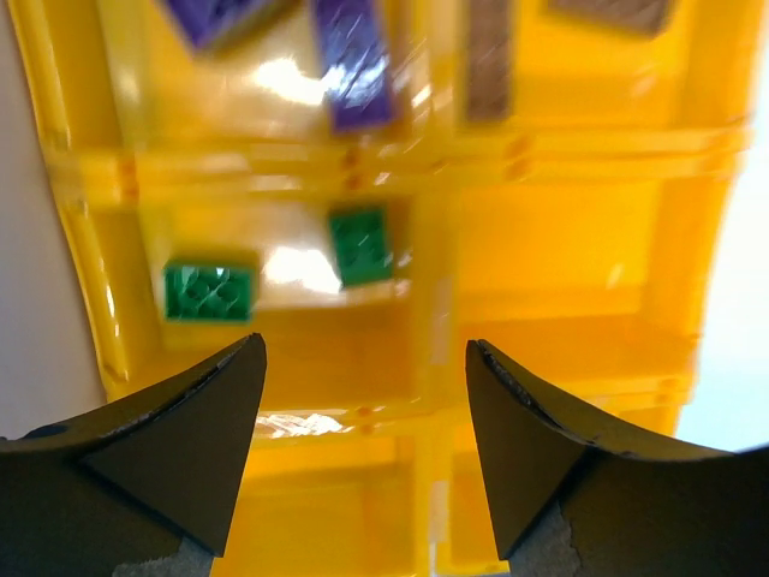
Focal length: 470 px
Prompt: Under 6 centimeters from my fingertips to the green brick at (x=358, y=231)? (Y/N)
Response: N

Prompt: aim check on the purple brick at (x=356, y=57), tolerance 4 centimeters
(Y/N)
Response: Y

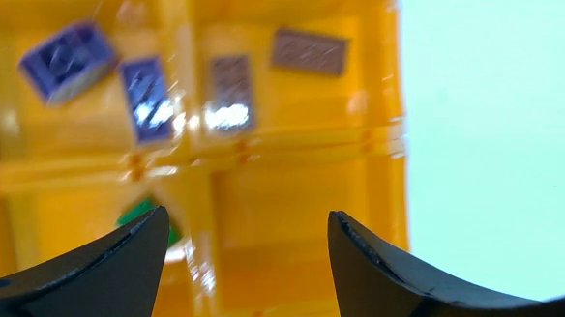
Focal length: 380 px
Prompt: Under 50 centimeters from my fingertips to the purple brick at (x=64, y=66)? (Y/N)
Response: Y

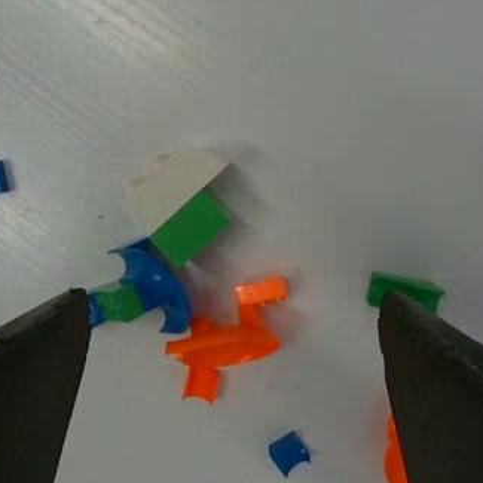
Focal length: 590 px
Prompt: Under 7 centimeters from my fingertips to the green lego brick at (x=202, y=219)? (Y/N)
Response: N

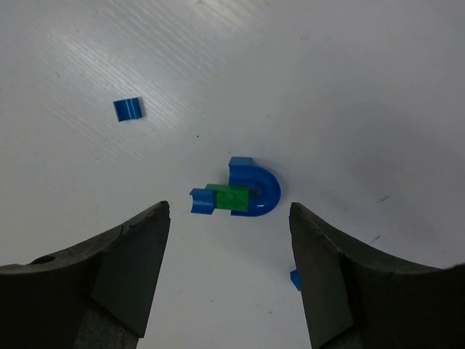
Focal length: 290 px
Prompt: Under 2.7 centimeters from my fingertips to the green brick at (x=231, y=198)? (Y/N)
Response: N

